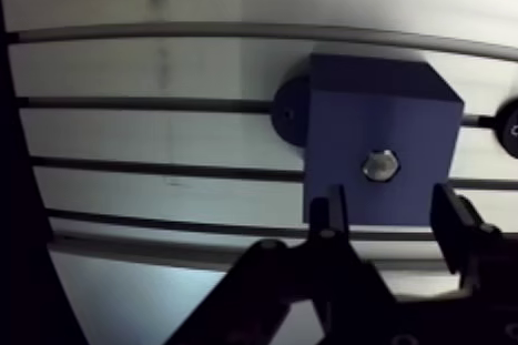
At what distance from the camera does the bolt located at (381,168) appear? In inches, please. Looks like 8.3 in.
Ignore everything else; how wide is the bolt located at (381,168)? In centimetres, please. About 1.9 cm.
